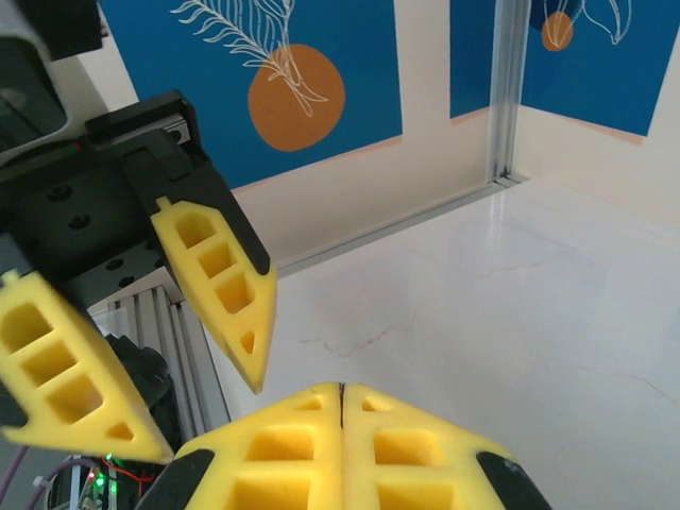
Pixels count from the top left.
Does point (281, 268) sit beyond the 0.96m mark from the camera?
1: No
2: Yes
1
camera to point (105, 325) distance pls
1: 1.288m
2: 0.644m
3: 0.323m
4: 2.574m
2
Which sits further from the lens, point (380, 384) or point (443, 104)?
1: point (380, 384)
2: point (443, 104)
2
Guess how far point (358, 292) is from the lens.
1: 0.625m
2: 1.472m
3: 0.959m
1
